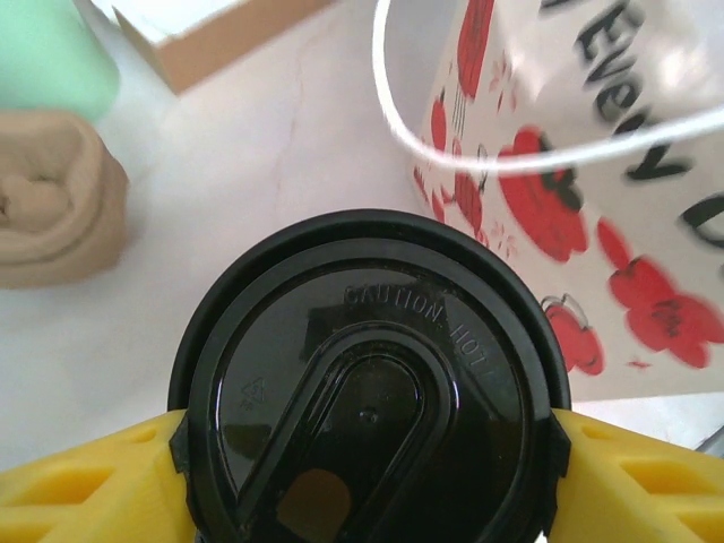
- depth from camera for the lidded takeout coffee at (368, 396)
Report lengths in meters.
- 0.087 m.
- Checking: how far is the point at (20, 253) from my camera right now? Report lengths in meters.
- 0.260 m.
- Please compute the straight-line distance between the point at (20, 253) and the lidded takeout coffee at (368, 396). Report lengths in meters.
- 0.269 m.
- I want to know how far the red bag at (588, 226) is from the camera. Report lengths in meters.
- 0.159 m.
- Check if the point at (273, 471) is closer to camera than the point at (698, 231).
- Yes.
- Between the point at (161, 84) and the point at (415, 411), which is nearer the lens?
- The point at (415, 411).
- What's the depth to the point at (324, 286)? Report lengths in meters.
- 0.093 m.
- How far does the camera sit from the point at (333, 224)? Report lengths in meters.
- 0.097 m.
